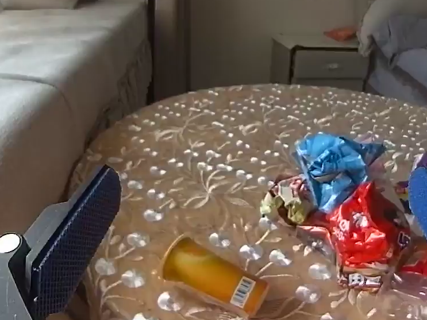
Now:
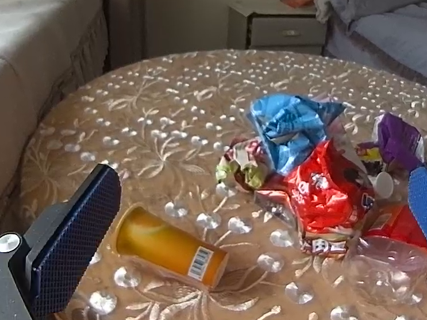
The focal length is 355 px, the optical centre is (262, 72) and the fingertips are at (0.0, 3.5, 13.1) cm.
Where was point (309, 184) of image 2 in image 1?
[350, 222]
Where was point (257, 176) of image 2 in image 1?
[300, 211]
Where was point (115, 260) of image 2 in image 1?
[160, 285]
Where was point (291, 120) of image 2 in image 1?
[335, 160]
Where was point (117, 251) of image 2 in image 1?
[163, 277]
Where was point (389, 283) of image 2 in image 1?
[419, 316]
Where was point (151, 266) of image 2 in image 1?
[195, 292]
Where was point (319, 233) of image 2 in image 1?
[356, 268]
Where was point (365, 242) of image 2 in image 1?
[399, 277]
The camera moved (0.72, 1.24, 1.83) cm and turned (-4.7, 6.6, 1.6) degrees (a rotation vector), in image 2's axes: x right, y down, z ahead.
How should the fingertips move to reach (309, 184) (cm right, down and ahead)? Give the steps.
Match in image 1: (350, 222)
Lens distortion: too large to triangulate
Estimated depth ≈ 28.2 cm
Right of the camera ≈ 3.9 cm
Down from the camera ≈ 9.3 cm
From the fingertips = (right, down, depth) - fingertips = (3.9, 9.3, 28.2) - (0.0, 3.5, 13.1) = (3.9, 5.8, 15.1) cm
Is that point where the fingertips would close? no
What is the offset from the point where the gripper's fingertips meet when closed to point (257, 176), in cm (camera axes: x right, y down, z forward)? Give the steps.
Match in image 1: (300, 211)
Lens distortion: small
Without the rotation = (300, 211) rotated by (4.7, -6.6, -1.6) degrees = (262, 177)
Disparity in x = 262 - 257 = 5 px, too small to triangulate
Estimated depth ≈ 34.5 cm
Right of the camera ≈ -0.6 cm
Down from the camera ≈ 10.4 cm
From the fingertips = (right, down, depth) - fingertips = (-0.6, 10.4, 34.5) - (0.0, 3.5, 13.1) = (-0.6, 6.9, 21.4) cm
Is that point where the fingertips would close? no
